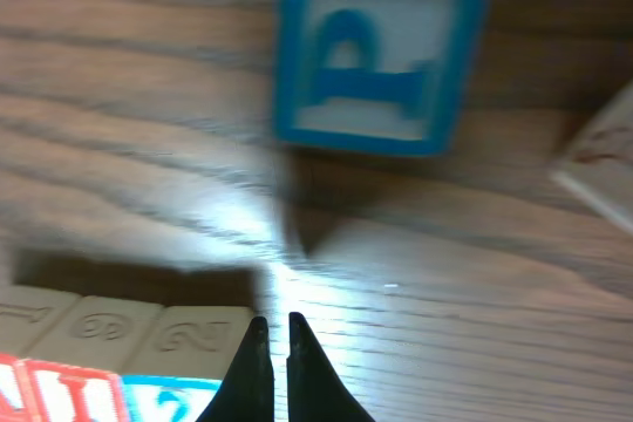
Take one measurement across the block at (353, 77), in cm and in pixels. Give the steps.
Real size ≈ 2.9 cm
Edge pixels: (278, 77), (465, 77)
Apparent size = 465 - 278 = 187 px
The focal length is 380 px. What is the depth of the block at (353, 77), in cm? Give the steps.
Distance = focal length * real size / apparent size = 380 * 2.9 / 187 = 5.9 cm
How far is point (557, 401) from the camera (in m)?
0.11
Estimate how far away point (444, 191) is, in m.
0.09
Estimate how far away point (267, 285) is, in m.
0.11
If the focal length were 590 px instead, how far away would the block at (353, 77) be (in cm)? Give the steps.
Distance = focal length * real size / apparent size = 590 * 2.9 / 187 = 9.1 cm
